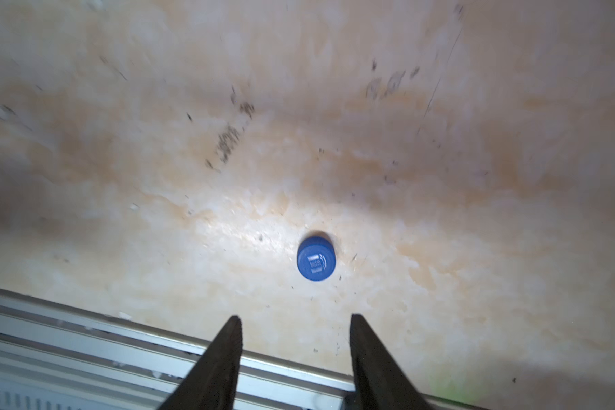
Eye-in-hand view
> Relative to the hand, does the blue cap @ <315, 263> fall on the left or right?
right
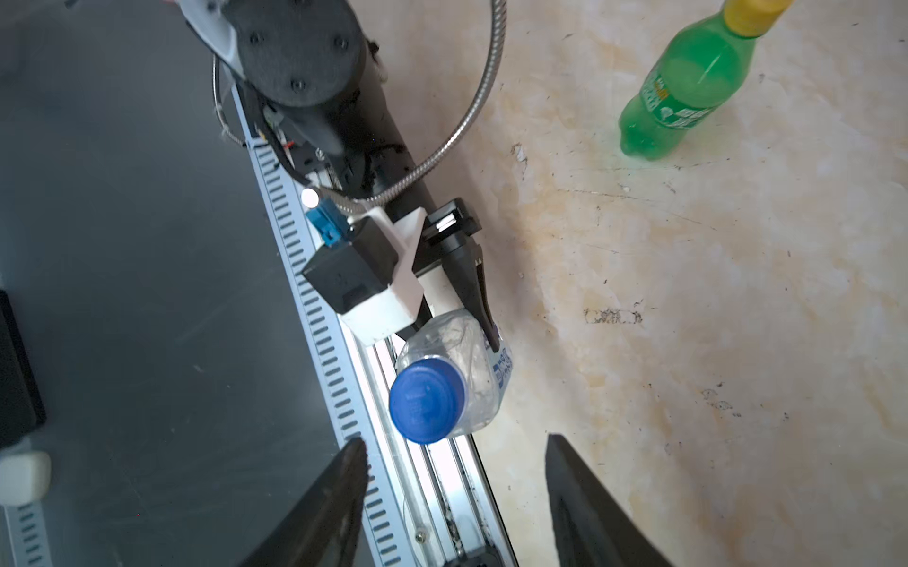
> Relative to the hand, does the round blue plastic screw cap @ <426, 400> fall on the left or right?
left
